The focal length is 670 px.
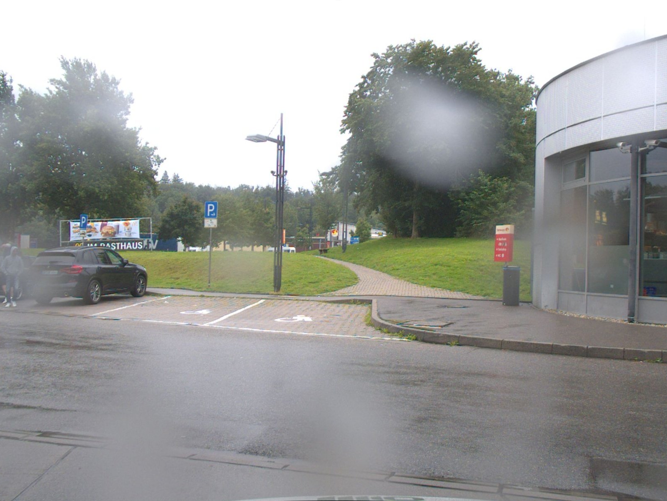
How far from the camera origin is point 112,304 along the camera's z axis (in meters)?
20.3

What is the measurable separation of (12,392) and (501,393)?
532cm

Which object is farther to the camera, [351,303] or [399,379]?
[351,303]

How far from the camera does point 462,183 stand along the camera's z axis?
44747 millimetres

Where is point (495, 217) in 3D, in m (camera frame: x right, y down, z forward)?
(9.69, -1.90, 40.28)

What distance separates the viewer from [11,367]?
889cm

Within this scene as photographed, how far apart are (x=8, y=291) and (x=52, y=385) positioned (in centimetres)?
1473

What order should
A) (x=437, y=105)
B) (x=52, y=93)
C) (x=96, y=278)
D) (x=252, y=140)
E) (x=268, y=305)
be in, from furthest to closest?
(x=52, y=93) → (x=437, y=105) → (x=252, y=140) → (x=96, y=278) → (x=268, y=305)

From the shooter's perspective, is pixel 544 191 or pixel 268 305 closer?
pixel 544 191

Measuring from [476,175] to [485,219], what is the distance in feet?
12.9

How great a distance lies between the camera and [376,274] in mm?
28140

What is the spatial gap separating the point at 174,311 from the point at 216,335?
5260 millimetres

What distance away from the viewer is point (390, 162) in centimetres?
4559

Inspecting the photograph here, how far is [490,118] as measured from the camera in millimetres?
42088

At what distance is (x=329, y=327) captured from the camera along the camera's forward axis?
1393 centimetres

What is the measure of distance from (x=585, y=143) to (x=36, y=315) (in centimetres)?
1354

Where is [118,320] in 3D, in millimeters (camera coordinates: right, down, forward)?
(-5071, 1560, 15882)

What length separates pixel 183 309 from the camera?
18.3 meters

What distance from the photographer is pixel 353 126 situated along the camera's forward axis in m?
43.8

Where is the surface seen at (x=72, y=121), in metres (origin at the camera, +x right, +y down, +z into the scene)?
(-20.40, -9.59, 52.59)

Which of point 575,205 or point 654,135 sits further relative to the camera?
point 575,205

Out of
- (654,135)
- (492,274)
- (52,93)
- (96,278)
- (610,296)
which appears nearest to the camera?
(654,135)

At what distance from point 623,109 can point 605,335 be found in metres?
5.25
